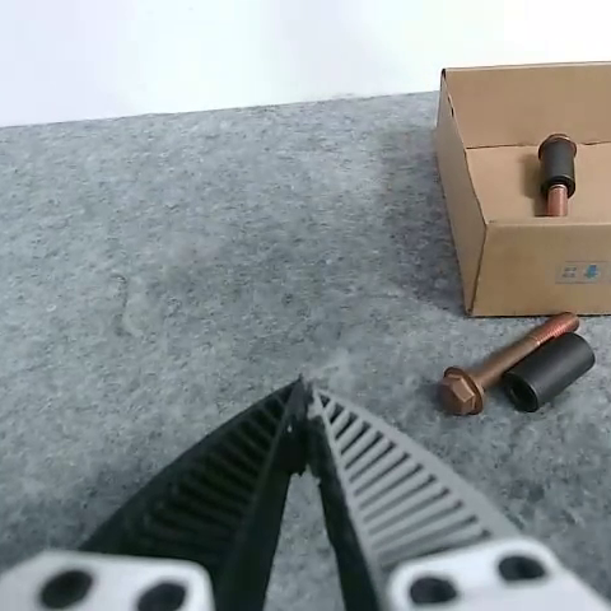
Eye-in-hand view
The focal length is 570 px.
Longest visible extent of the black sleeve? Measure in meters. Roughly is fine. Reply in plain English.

From one end to the other, the black sleeve is roughly 0.04 m.

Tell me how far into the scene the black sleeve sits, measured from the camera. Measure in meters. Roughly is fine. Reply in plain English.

The black sleeve has a depth from the camera of 0.22 m.

